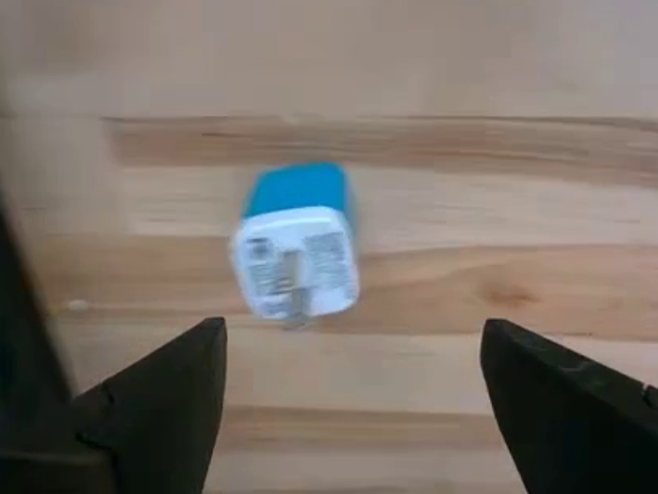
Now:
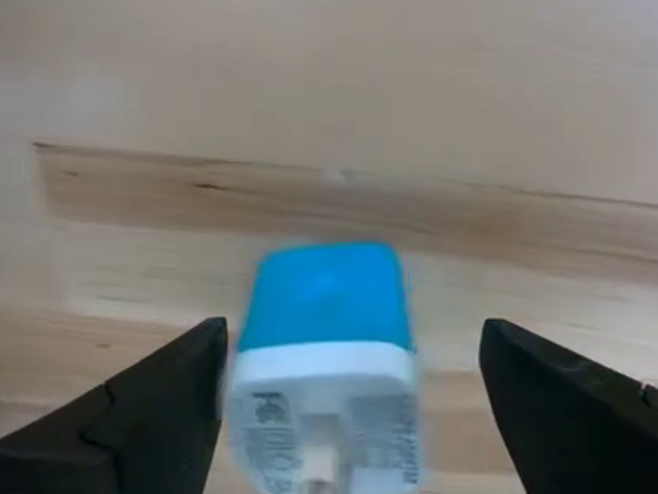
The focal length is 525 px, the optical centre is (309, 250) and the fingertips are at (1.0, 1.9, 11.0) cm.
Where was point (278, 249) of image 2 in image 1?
[264, 172]
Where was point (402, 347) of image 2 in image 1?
[336, 209]
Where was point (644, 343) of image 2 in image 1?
[513, 216]
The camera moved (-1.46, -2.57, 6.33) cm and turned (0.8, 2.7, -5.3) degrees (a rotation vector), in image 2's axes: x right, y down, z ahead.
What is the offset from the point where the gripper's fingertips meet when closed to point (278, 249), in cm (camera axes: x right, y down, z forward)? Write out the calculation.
Same point in image 1: (264, 172)
Lens distortion: small
Without the rotation = (264, 172) rotated by (-0.8, -2.7, 5.3) degrees = (246, 174)
Shift in y = 174 - 249 = -75 px
Pixels from centre = 174 - 250 = -76 px
Depth = (focal length * move down - pixels from centre * move ahead) / shift = (525 * (-2.57) - (-76) * 6.33) / (-75) = (-1349.25 - (-481.08)) / (-75) = -868.17 / (-75) = 11.6 cm
Right of the camera = (x - centre x) * depth / focal length = (278 - 309) * 11.6 / 525 = -0.7 cm
Down from the camera = (y - centre y) * depth / focal length = (249 - 250) * 11.6 / 525 = 0.0 cm
Offset = (right, down, depth) - fingertips = (-0.7, 0.0, 11.6) - (1.0, 1.9, 11.0) = (-1.7, -1.9, 0.6) cm
Between the fingers? maybe
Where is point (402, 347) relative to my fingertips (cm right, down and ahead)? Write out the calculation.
Same point in image 1: (336, 209)
Lens distortion: small
Without the rotation = (336, 209) rotated by (-0.8, -2.7, 5.3) degrees = (315, 218)
Shift in y = 218 - 347 = -129 px
Pixels from centre = 218 - 250 = -32 px
Depth = (focal length * move down - pixels from centre * move ahead) / shift = (525 * (-2.57) - (-32) * 6.33) / (-129) = (-1349.25 - (-202.56)) / (-129) = -1146.69 / (-129) = 8.9 cm
Right of the camera = (x - centre x) * depth / focal length = (402 - 309) * 8.9 / 525 = 1.6 cm
Down from the camera = (y - centre y) * depth / focal length = (347 - 250) * 8.9 / 525 = 1.6 cm
Offset = (right, down, depth) - fingertips = (1.6, 1.6, 8.9) - (1.0, 1.9, 11.0) = (0.6, -0.3, -2.1) cm
Between the fingers? yes
